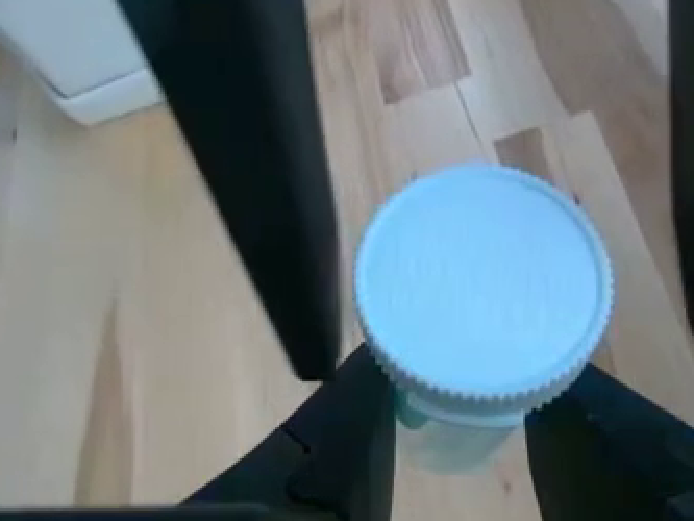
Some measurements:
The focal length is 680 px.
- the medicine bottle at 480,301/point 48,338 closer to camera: The medicine bottle at 480,301.
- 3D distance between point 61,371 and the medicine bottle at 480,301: 30.0 cm.
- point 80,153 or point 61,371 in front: Point 61,371.
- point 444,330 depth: 6.5 cm.
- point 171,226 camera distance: 33.7 cm.
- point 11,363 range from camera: 33.7 cm.
